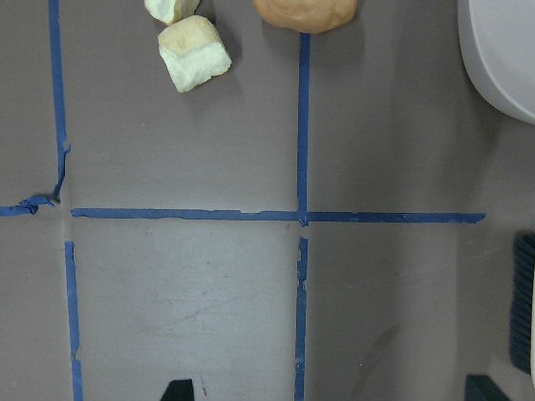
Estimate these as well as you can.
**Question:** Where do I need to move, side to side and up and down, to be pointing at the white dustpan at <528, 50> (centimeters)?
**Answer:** right by 21.2 cm, up by 20.0 cm

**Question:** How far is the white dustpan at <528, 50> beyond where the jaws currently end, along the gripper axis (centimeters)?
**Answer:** approx. 29.0 cm

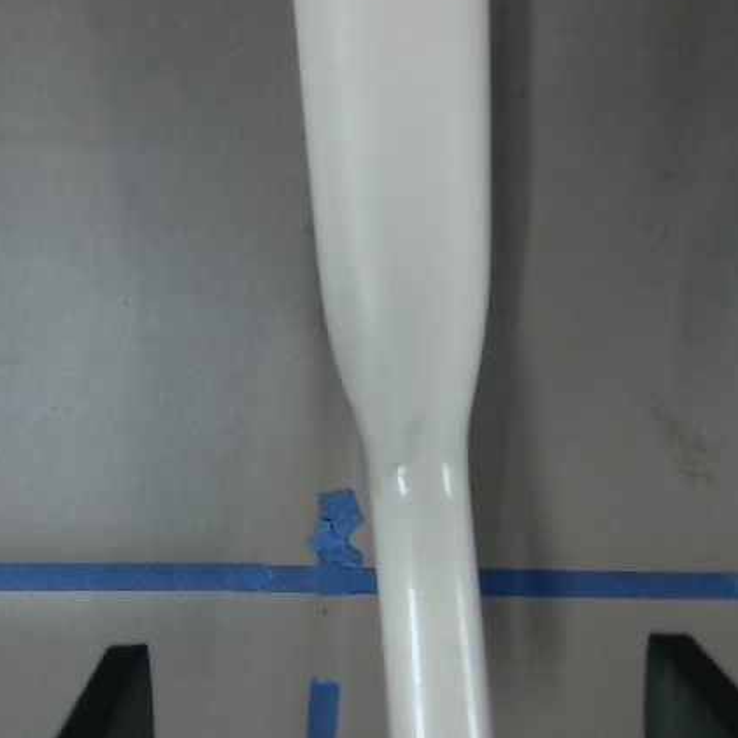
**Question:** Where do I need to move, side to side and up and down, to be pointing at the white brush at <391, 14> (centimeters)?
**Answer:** right by 0.1 cm, up by 13.0 cm

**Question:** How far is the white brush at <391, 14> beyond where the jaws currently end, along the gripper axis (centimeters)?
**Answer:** approx. 2.7 cm

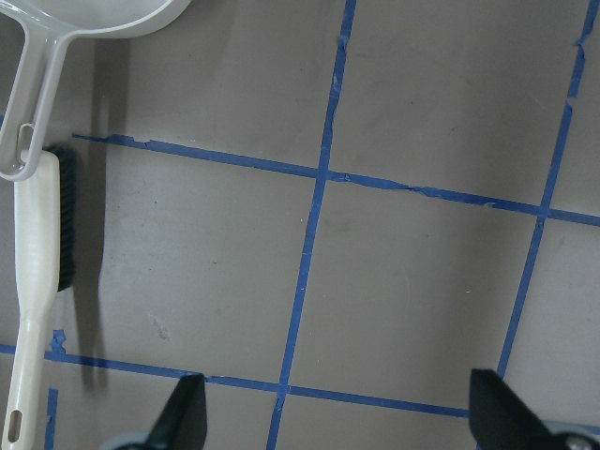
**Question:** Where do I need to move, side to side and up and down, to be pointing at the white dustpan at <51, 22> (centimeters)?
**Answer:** left by 23.7 cm, up by 21.2 cm

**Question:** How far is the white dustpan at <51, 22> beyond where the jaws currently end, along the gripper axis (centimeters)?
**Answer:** approx. 25.1 cm

